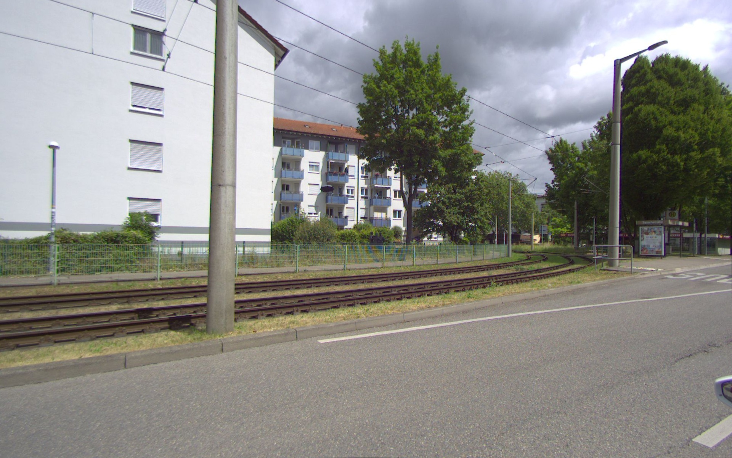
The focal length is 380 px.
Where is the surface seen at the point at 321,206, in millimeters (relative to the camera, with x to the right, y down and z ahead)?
(-6219, -3146, 48844)

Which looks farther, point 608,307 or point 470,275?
point 470,275

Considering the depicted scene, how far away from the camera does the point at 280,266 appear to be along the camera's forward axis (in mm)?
15485

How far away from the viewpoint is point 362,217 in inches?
2011

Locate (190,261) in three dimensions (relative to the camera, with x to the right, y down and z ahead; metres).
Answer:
(-7.20, 1.15, 15.13)

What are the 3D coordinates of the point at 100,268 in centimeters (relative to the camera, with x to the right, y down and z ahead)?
(-925, 121, 1296)

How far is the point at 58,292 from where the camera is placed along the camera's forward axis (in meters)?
9.17

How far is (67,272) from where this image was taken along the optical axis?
40.2ft

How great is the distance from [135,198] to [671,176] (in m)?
33.1

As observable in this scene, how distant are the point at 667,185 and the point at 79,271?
111 feet

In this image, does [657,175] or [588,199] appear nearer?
[657,175]

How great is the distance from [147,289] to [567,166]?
53.7 m

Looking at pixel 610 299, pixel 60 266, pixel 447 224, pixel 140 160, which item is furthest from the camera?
pixel 447 224

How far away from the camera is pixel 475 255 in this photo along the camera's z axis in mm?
27342

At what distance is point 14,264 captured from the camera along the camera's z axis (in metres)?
11.8

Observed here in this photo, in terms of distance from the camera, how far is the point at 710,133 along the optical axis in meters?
23.9

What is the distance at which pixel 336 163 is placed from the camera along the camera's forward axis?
166 feet

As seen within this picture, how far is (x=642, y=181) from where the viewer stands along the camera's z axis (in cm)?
2603

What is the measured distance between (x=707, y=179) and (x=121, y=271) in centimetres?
4002

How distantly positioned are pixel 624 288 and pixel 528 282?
2547mm

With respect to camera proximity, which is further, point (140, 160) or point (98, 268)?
point (140, 160)

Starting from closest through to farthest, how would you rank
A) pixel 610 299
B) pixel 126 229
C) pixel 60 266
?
pixel 610 299 < pixel 60 266 < pixel 126 229

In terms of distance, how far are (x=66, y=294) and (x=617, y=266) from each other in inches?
729
